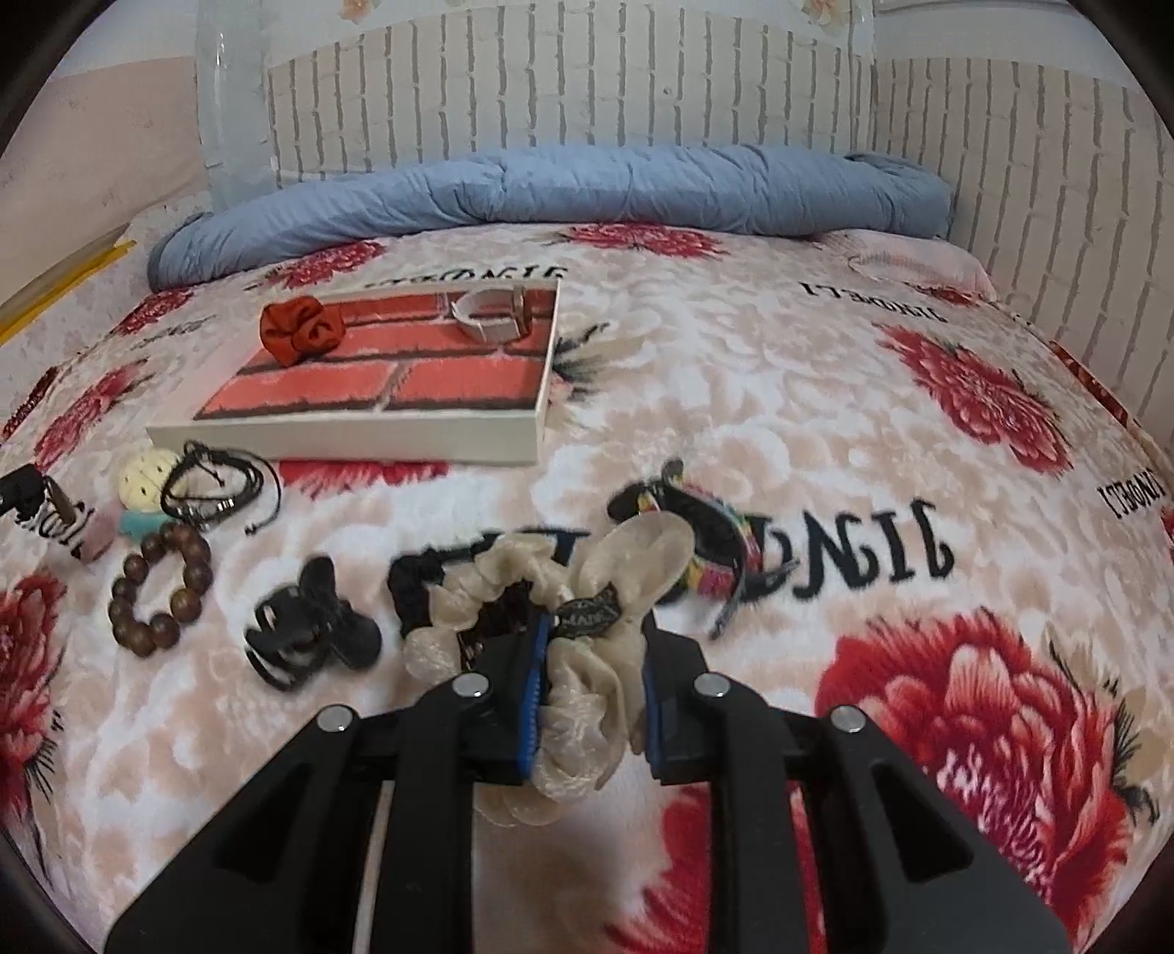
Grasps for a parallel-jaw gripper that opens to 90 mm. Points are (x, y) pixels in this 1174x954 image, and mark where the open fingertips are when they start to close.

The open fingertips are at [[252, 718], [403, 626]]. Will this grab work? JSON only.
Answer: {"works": false, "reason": "slips"}

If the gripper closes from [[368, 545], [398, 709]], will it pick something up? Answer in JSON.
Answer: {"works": false, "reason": "slips"}

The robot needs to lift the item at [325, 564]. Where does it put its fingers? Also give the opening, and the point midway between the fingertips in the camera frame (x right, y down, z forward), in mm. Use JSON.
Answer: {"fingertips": [[238, 666], [387, 614]], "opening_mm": 74, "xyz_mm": [-112, 64, 147]}

